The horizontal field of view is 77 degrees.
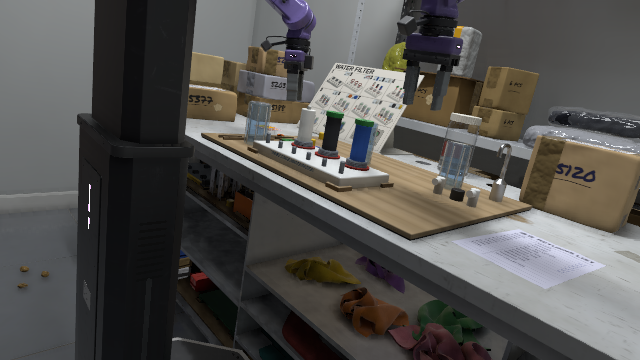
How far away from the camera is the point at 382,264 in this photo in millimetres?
654

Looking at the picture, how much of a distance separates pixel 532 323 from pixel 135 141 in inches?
21.12

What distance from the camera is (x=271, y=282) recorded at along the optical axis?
1125 mm

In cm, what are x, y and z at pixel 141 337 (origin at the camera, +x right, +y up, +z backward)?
(-27.3, -24.1, -62.1)

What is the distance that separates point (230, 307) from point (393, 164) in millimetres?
850

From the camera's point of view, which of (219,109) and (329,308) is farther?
(219,109)

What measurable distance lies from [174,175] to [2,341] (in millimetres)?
1163

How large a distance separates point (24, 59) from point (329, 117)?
6.091 ft

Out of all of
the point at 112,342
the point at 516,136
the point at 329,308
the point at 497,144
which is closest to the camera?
the point at 112,342

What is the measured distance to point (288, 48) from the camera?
110.0 centimetres

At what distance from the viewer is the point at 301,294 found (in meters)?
1.091

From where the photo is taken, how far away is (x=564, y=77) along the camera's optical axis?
1.372m

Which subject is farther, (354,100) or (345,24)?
(345,24)

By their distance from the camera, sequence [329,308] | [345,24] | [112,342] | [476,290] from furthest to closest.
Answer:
[345,24]
[329,308]
[112,342]
[476,290]

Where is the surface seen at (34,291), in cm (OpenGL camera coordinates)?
(-107.5, -42.0, -152.8)

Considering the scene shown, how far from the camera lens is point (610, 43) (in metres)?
1.274

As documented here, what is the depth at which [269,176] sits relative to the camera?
819 mm

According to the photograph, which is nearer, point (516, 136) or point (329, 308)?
point (329, 308)

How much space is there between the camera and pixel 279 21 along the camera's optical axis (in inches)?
98.38

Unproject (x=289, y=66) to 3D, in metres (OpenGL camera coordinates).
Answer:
(-0.082, 0.306, -1.093)

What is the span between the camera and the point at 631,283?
0.594 m

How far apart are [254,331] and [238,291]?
0.136 m

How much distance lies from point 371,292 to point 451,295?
623 millimetres
